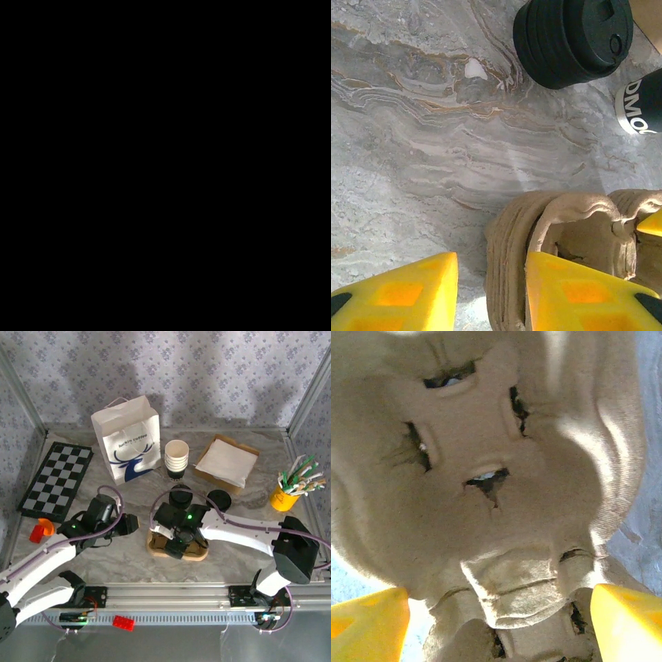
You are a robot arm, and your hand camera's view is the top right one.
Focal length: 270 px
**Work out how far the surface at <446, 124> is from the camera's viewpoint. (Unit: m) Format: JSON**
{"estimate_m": 0.209}

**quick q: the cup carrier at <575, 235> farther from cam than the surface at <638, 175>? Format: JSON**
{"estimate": false}

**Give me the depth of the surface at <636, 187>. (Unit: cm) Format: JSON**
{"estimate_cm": 34.8}

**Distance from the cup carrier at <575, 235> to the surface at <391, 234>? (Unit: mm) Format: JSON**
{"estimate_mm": 140}

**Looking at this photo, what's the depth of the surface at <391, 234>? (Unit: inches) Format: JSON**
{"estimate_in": 7.1}

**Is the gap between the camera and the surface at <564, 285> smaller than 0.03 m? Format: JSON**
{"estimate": false}

